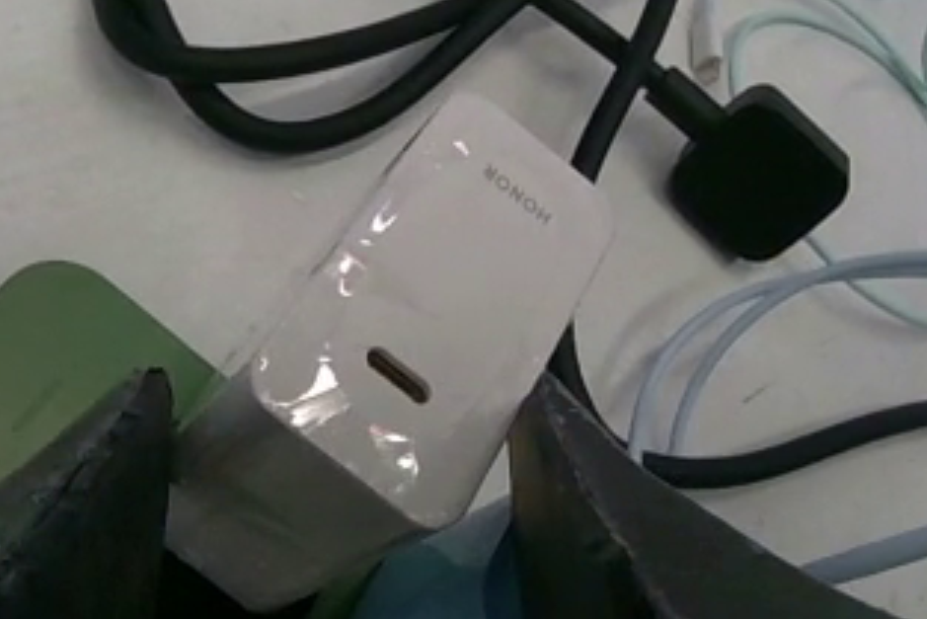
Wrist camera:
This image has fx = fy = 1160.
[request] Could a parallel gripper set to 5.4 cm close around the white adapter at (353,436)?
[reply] Yes.
